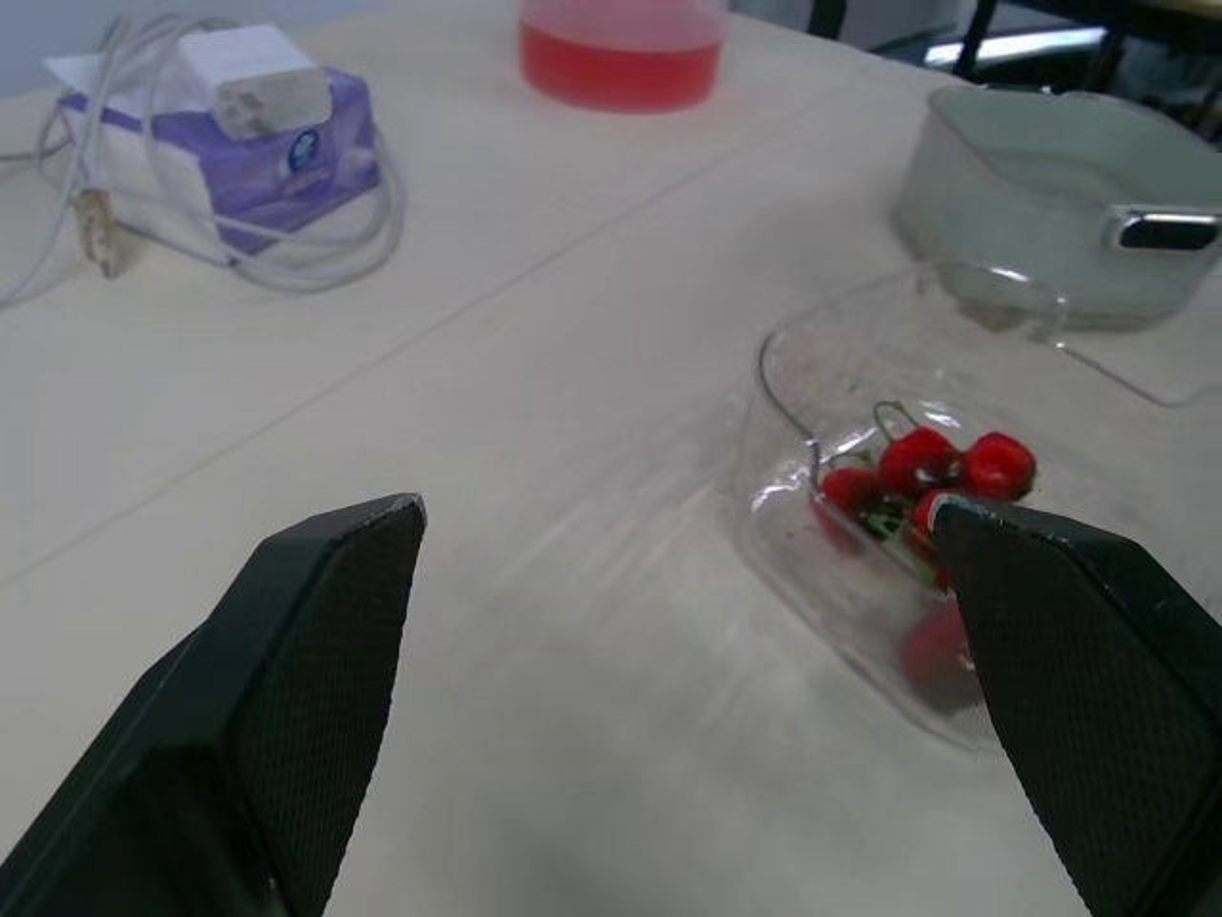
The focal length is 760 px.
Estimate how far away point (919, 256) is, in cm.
44.6
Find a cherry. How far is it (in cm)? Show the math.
Pixel: (999, 459)
Edges: (967, 467), (1035, 467)
Size in pixels = 1035 - 967 = 68 px
Actual size ~ 2.6 cm
Depth = focal length * actual size / size in pixels = 760 * 2.6 / 68 = 29.1 cm
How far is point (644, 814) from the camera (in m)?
0.209
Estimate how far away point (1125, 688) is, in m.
0.066
